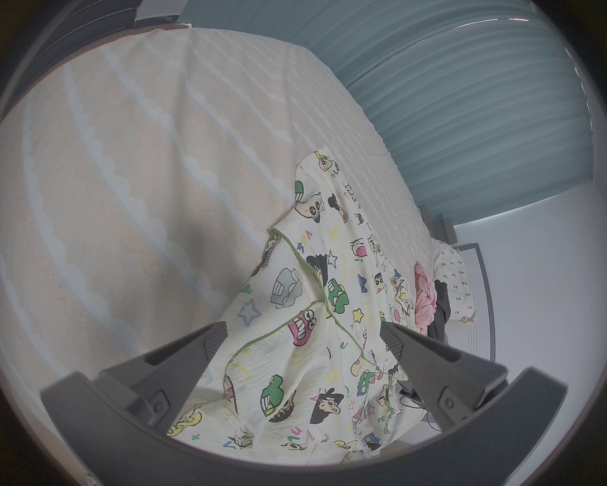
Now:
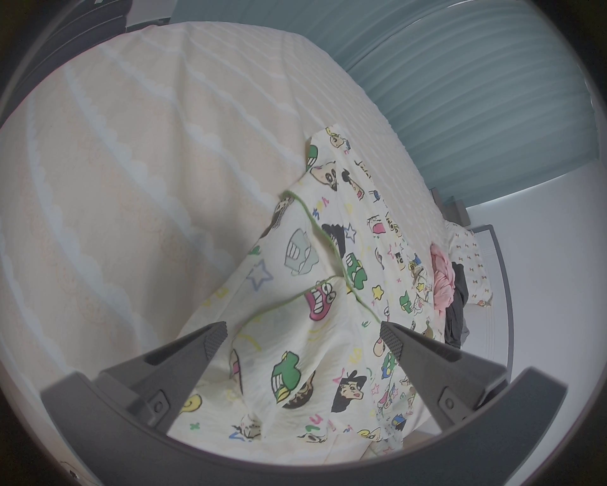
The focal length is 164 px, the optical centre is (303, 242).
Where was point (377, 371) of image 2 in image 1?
[353, 390]
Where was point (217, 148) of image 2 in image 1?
[213, 186]
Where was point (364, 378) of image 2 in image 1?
[341, 395]
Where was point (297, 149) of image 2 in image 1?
[289, 183]
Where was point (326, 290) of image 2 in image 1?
[308, 317]
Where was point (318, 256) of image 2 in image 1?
[301, 286]
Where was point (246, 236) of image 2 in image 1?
[238, 275]
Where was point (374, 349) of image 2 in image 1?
[351, 369]
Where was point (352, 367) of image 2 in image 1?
[330, 385]
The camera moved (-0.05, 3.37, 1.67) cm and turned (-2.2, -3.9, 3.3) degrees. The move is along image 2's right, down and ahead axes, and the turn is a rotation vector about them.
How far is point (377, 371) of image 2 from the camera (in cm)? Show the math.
Match in image 1: (353, 390)
Lens distortion: too large to triangulate
Depth ≈ 19.8 cm
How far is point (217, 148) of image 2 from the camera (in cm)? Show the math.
Match in image 1: (213, 186)
Lens distortion: too large to triangulate
Depth ≈ 13.4 cm
